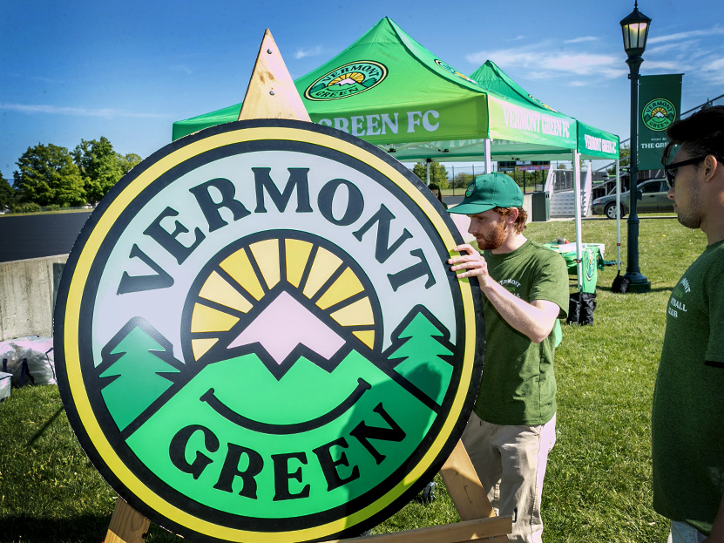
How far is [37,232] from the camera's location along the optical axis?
39.1 m

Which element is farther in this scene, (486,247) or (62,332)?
(486,247)

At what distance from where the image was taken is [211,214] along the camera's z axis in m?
1.50

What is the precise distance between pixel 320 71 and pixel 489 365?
16.7 ft

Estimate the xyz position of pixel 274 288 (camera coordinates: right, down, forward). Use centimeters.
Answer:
(-24, 5, 155)

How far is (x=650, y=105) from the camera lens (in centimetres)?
951

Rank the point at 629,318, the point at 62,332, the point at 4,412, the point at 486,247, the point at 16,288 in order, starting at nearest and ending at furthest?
the point at 62,332 → the point at 486,247 → the point at 4,412 → the point at 16,288 → the point at 629,318

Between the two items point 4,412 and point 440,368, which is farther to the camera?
point 4,412

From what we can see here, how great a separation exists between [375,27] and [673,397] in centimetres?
621

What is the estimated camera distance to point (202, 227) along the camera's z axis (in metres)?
1.50

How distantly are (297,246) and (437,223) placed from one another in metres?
0.41

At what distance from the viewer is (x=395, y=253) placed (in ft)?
5.22

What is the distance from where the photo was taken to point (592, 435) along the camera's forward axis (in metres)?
4.06

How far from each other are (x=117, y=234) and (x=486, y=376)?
4.66 ft

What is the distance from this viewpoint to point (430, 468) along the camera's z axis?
1.58 m

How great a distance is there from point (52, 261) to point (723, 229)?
660 cm

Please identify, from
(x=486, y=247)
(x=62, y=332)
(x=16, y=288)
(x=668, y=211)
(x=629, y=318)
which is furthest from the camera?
(x=668, y=211)

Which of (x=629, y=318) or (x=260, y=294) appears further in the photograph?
(x=629, y=318)

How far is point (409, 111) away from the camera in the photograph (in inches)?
206

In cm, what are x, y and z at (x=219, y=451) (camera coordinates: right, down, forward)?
(-37, 46, 146)

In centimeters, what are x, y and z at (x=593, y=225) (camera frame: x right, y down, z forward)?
(767, -153, 1873)

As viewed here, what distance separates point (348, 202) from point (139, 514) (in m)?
1.01

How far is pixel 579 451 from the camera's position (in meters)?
3.81
